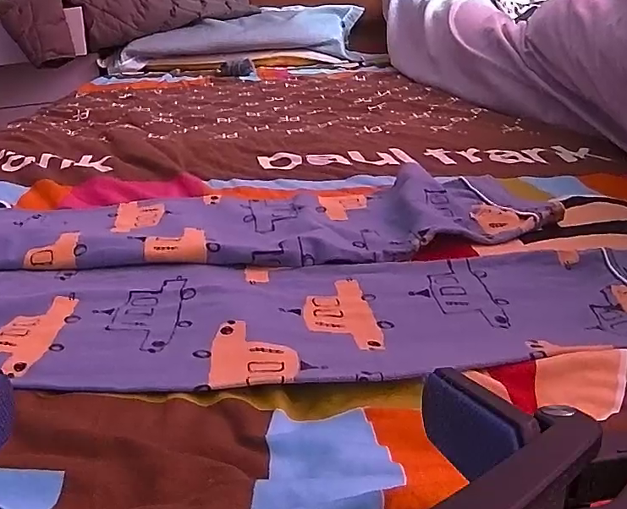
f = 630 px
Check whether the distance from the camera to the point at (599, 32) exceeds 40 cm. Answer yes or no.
Yes
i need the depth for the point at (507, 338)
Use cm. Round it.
About 33 cm
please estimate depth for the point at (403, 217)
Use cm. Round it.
About 48 cm
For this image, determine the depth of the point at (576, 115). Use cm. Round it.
About 74 cm
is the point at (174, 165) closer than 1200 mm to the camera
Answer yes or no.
Yes
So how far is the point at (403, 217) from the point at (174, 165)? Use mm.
About 289 mm
